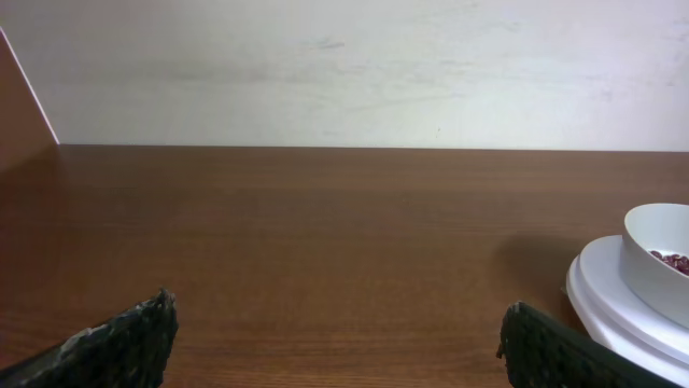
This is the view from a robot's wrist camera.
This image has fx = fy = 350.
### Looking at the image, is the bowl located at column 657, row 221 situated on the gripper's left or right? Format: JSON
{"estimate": "right"}

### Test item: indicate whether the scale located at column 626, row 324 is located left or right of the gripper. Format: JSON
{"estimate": "right"}

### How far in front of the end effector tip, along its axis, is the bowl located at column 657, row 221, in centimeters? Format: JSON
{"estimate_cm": 19.2}

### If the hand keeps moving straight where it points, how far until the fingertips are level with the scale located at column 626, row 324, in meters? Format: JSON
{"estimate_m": 0.117}

